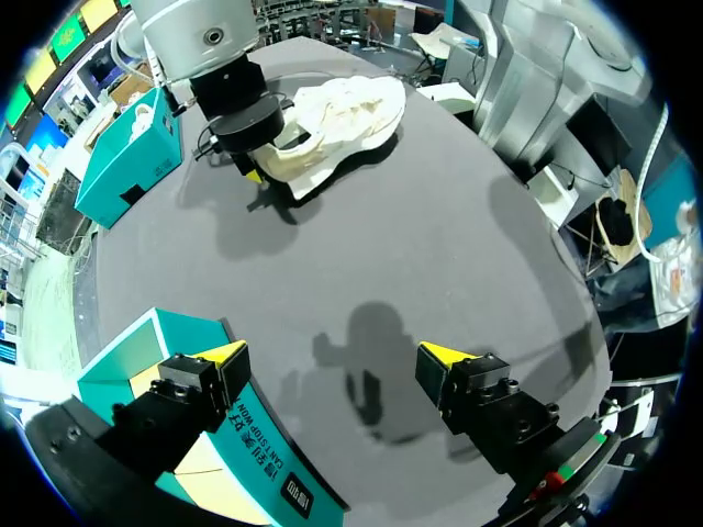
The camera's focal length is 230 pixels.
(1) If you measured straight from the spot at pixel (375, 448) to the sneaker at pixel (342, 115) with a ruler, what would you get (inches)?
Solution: roughly 18.8 inches
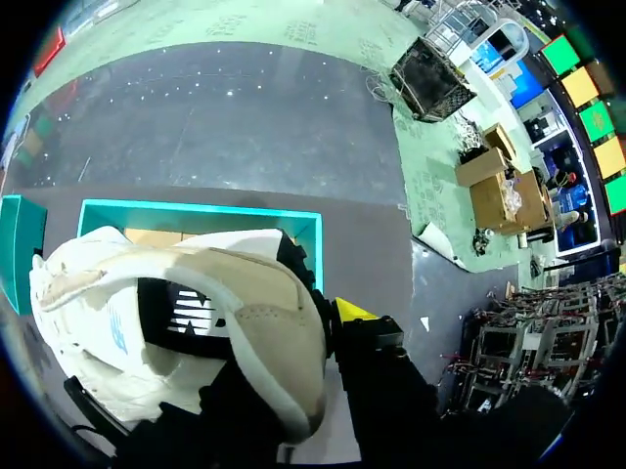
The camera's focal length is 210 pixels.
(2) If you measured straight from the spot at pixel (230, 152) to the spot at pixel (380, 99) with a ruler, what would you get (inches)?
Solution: roughly 57.3 inches
